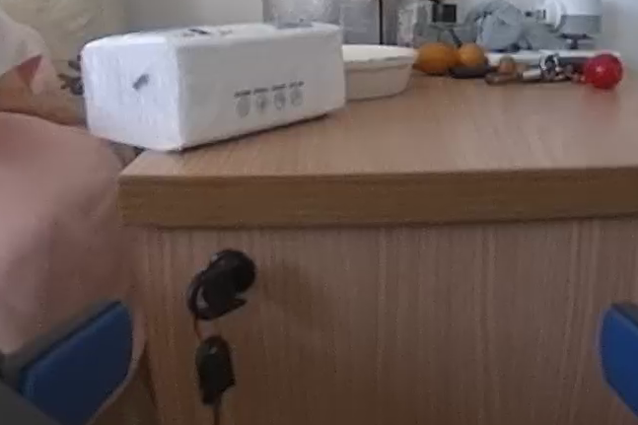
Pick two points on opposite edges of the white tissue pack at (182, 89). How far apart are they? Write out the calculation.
True size ≈ 15.9 cm
Endpoints: (84, 97), (345, 77)
Size in the image = √((345 − 84)² + (97 − 77)²) = 262 px
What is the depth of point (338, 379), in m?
0.354
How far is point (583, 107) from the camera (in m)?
0.482
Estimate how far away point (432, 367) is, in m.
0.355
